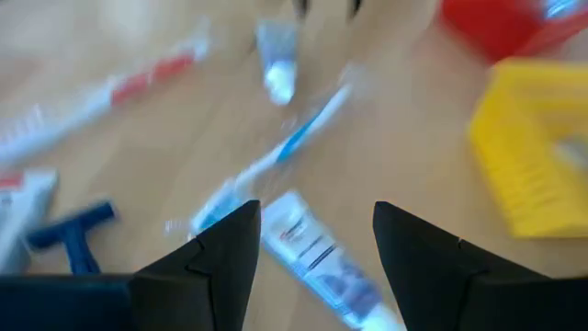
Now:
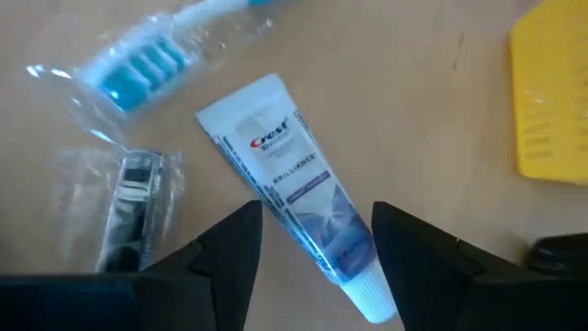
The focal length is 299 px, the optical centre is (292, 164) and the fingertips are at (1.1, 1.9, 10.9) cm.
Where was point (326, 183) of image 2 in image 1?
[334, 252]
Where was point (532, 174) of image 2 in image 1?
[529, 231]
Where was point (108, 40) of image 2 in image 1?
[202, 202]
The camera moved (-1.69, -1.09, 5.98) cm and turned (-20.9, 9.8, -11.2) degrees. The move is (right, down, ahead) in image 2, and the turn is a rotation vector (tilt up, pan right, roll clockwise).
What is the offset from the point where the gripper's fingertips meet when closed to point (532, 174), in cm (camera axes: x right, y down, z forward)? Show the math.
In image 1: (529, 231)
Lens distortion: small
Corrected for the turn = (529, 231) rotated by (20.9, -9.8, 11.2) degrees = (444, 154)
Parallax in x = 444 - 532 = -88 px
Pixels from centre = 444 - 292 = 152 px
Depth = (focal length · move right - pixels from centre · move ahead) / parallax = (299 · (-1.69) - 152 · 5.98) / (-88) = (-505.31 - 908.96) / (-88) = -1414.27 / (-88) = 16.1 cm
Right of the camera ≈ 13.1 cm
Down from the camera ≈ 0.5 cm
From the fingertips = (right, down, depth) - fingertips = (13.1, 0.5, 16.1) - (1.1, 1.9, 10.9) = (12.0, -1.4, 5.2) cm
Between the fingers? no
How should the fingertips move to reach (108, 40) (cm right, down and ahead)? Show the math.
In image 1: (202, 202)
Lens distortion: small
Corrected for the turn = (202, 202) rotated by (20.9, -9.8, 11.2) degrees = (143, 64)
Parallax in x = 143 - 108 = 35 px
Pixels from centre = 143 - 292 = -149 px
Depth = (focal length · move right - pixels from centre · move ahead) / parallax = (299 · (-1.69) - (-149) · 5.98) / 35 = (-505.31 - (-891.02)) / 35 = 385.71 / 35 = 11.0 cm
Right of the camera = (x - centre x) · depth / focal length = (108 - 292) · 11.0 / 299 = -6.8 cm
Down from the camera = (y - centre y) · depth / focal length = (40 - 164) · 11.0 / 299 = -4.6 cm
From the fingertips = (right, down, depth) - fingertips = (-6.8, -4.6, 11.0) - (1.1, 1.9, 10.9) = (-7.9, -6.5, 0.1) cm
Between the fingers? no
